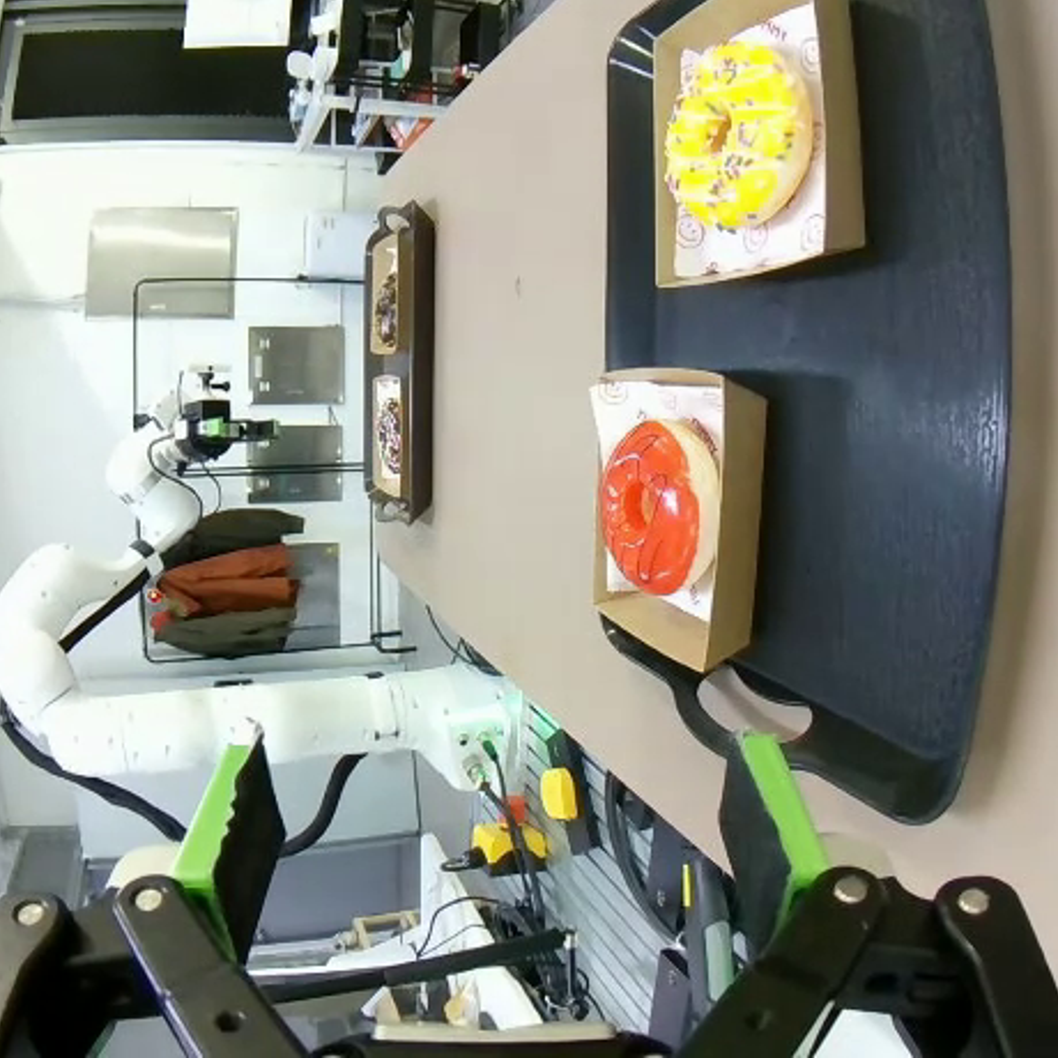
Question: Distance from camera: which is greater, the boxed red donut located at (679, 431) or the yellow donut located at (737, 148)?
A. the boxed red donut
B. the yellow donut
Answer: A

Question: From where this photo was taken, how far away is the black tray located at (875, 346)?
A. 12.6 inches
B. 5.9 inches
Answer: A

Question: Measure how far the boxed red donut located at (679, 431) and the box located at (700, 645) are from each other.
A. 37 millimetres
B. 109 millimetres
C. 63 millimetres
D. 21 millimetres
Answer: B

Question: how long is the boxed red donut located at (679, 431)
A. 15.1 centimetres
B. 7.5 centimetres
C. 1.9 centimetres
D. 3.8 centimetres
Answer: A

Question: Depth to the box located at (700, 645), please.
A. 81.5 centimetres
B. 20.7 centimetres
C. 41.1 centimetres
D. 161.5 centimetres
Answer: C

